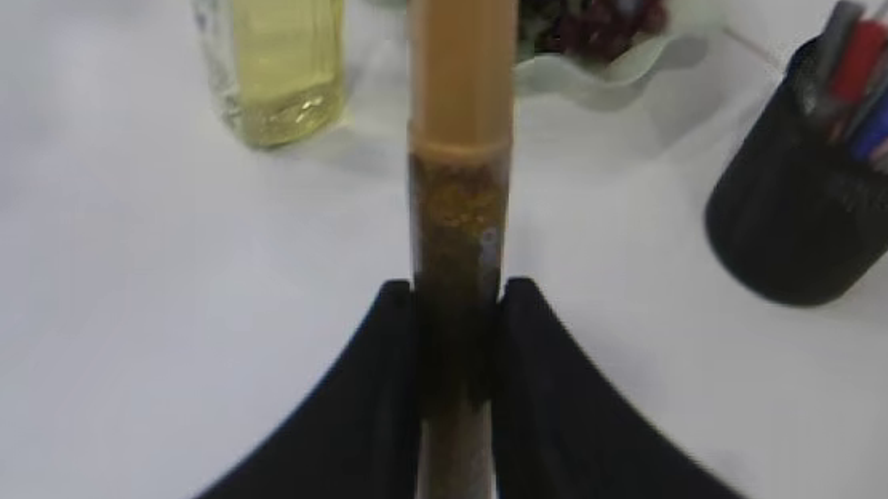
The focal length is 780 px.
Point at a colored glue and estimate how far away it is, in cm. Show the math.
Location: (461, 186)
Endpoints: (410, 215), (506, 215)
Span in the image = 506 − 410 = 96 px
Real span ≈ 1.3 cm
Distance from the camera = focal length × real span ÷ span in the image = 780 × 1.3 ÷ 96 = 10.6 cm
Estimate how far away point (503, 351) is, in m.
0.10
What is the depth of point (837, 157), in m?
0.31
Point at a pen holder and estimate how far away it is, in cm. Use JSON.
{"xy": [818, 218], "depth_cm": 33.5}
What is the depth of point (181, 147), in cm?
40.9
